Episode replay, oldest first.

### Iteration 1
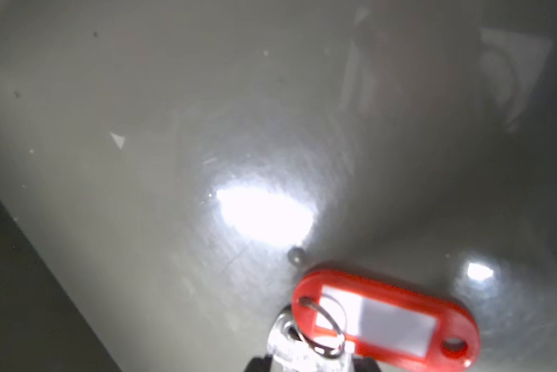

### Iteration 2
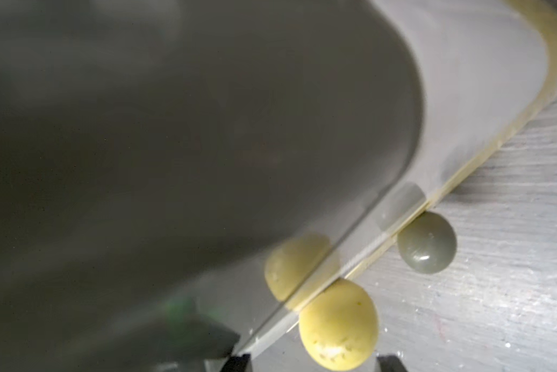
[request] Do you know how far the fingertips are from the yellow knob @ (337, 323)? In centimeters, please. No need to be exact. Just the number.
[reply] 3

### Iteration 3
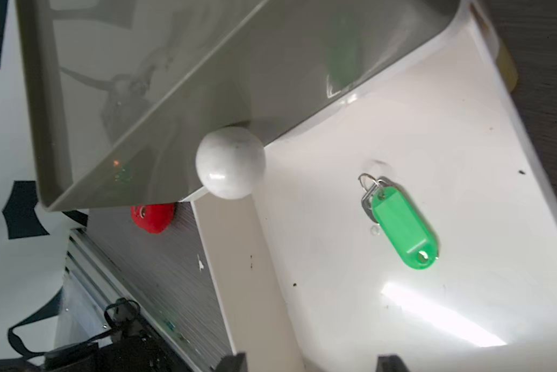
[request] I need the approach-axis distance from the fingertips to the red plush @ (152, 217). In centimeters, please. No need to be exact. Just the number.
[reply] 32
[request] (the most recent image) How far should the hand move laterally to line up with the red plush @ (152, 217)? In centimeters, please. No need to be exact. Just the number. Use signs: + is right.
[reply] -21

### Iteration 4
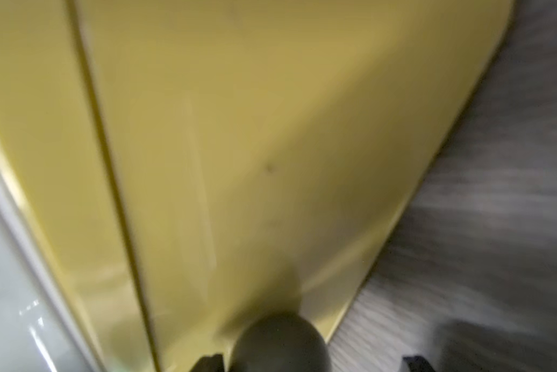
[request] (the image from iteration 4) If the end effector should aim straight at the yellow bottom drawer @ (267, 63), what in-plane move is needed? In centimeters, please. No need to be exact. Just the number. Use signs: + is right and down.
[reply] -1, -8
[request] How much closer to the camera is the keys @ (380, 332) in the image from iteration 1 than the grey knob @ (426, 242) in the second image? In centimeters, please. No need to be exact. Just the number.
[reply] 8
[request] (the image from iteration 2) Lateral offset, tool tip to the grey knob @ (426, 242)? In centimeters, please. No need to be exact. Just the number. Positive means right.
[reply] 5
